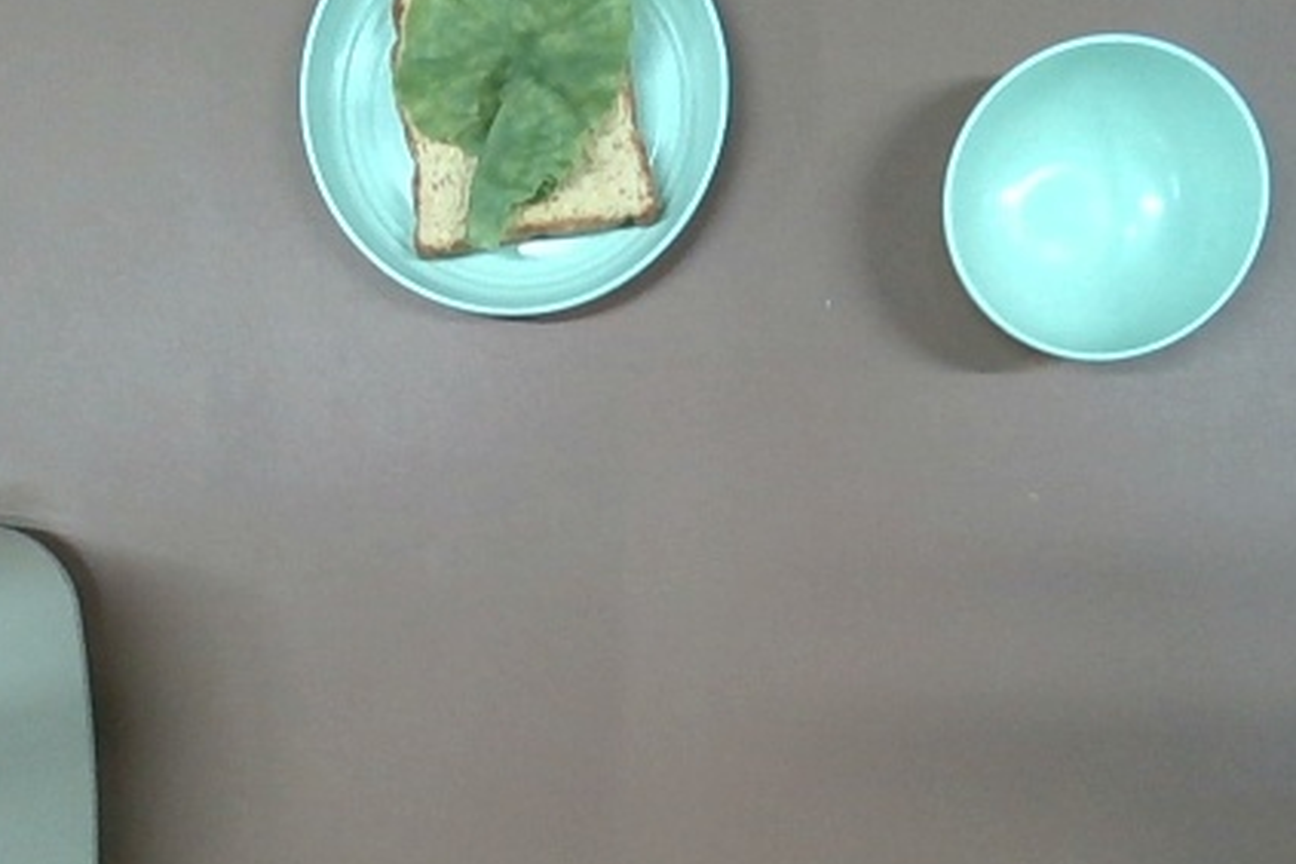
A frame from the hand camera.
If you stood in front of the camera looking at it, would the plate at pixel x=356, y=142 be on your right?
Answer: yes
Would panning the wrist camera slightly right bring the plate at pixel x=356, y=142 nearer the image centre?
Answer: no
